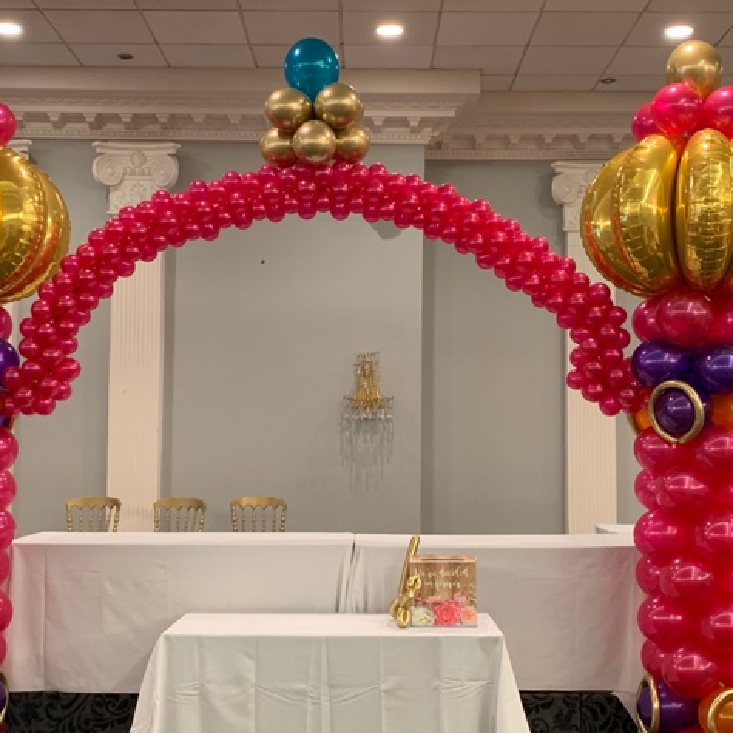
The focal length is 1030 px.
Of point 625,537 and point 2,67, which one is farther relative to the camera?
point 2,67

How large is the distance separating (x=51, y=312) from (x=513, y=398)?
13.2 feet

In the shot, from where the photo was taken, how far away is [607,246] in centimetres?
392

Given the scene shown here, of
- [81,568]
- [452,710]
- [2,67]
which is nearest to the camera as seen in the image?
[452,710]

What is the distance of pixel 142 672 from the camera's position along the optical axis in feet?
13.6

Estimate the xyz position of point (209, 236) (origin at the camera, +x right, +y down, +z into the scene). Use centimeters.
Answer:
(-68, -56, 446)

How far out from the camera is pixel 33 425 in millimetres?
7047

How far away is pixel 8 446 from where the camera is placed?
4062 millimetres

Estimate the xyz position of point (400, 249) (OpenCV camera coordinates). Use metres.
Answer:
(0.23, -0.80, 7.07)

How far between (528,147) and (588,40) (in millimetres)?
1288

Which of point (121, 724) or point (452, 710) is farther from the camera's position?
point (121, 724)

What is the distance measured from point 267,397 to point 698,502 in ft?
12.3

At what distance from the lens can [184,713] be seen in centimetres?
356

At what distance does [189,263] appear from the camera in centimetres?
708

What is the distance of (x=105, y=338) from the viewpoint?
7063 mm

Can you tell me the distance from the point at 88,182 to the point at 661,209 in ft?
14.9

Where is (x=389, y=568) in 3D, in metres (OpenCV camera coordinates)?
(0.09, 0.82, 4.21)

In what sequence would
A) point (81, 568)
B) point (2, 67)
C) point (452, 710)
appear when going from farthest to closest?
point (2, 67), point (81, 568), point (452, 710)

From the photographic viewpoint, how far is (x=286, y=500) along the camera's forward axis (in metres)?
6.92

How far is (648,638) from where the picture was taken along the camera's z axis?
13.0 feet

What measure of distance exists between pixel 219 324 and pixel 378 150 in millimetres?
1617

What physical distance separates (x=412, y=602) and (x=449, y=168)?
4492 mm

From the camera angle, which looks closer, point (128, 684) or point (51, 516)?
point (128, 684)
